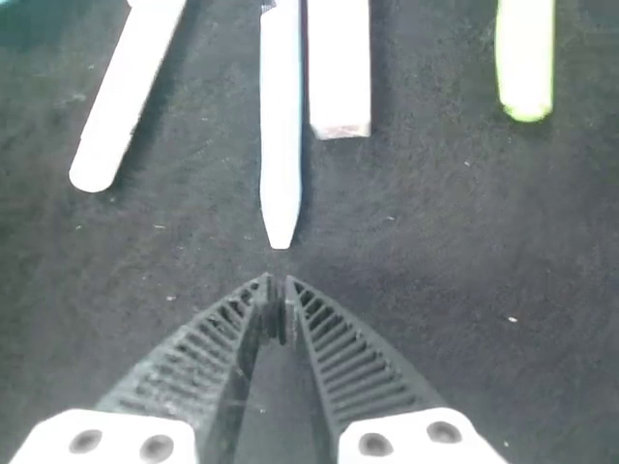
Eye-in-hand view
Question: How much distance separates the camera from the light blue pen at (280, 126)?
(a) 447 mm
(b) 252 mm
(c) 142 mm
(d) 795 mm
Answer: (c)

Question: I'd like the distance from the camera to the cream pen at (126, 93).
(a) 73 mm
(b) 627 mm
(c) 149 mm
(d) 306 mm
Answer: (c)

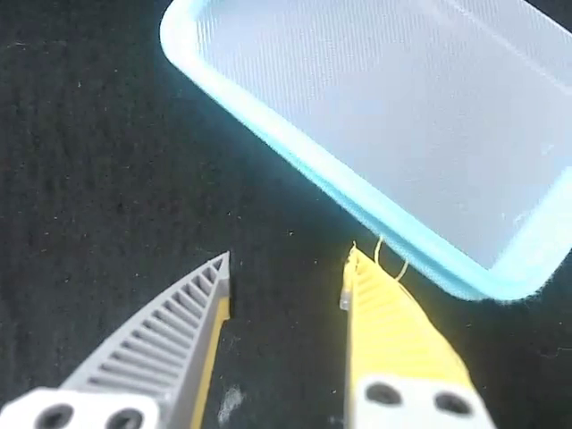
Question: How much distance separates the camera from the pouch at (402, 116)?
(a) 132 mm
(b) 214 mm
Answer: (b)

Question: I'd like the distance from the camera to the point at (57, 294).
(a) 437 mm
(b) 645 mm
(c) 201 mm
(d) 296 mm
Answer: (c)

